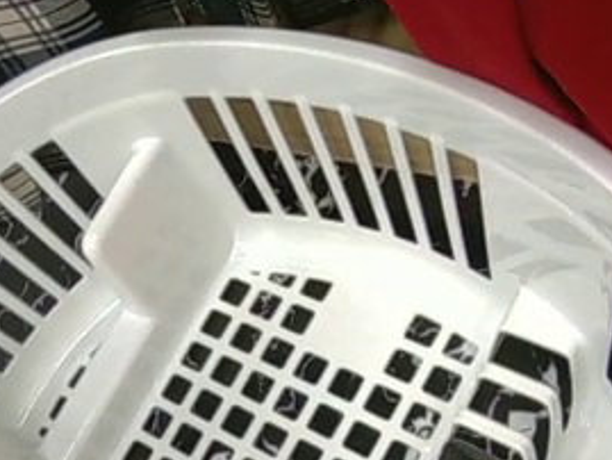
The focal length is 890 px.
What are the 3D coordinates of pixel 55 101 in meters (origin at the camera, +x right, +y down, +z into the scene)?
(-0.122, -0.063, 0.432)

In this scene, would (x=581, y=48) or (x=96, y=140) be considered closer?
(x=581, y=48)

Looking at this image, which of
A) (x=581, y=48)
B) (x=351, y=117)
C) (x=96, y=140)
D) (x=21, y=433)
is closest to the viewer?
(x=581, y=48)

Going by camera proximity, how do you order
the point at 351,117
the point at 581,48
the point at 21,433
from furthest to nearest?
the point at 21,433
the point at 351,117
the point at 581,48

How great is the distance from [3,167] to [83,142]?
0.141 ft

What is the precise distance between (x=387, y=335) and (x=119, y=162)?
168mm

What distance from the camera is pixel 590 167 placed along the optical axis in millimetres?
314

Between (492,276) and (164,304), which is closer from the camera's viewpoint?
(492,276)

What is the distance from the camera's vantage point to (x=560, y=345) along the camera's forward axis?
409 mm

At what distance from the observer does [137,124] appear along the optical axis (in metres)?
0.448

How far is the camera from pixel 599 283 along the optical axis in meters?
0.365

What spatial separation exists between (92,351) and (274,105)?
19.8 centimetres

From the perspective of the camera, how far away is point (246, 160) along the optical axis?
18.24 inches

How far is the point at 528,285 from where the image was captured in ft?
1.374

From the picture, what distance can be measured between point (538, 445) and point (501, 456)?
1.7cm

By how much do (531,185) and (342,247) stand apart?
17.1 centimetres

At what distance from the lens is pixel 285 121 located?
438mm

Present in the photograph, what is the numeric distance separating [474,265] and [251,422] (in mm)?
143

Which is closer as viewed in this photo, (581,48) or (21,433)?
(581,48)

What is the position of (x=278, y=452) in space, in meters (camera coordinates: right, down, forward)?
(-0.014, 0.118, 0.467)

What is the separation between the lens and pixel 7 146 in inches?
17.34

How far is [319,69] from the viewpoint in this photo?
1.255 ft

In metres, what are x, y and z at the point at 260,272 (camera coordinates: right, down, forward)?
(-0.027, 0.025, 0.520)
